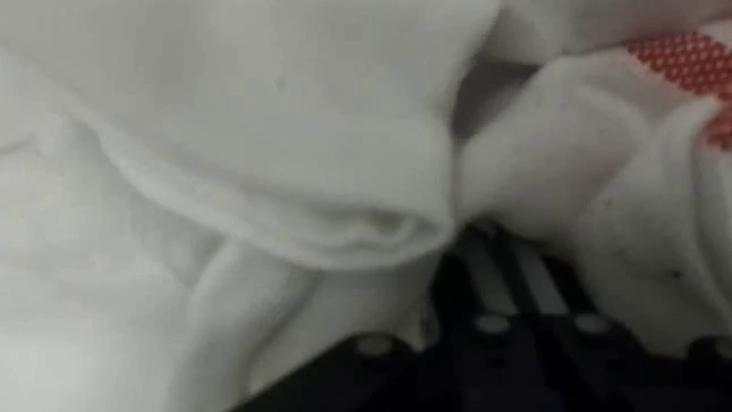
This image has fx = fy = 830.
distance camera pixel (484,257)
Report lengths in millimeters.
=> In camera coordinates, pixel (484,257) has a depth of 159 mm.
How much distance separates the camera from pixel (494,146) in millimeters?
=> From the lens, pixel (494,146) is about 155 mm away.
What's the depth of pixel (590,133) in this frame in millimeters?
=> The z-distance from the camera to pixel (590,133) is 154 mm.
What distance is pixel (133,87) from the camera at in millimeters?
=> Seen from the camera, pixel (133,87) lies at a depth of 149 mm.
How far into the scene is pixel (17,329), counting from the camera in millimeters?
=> The camera sees pixel (17,329) at a depth of 172 mm.
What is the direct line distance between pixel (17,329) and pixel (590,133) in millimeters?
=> The 3D distance between pixel (17,329) and pixel (590,133) comes to 122 mm.
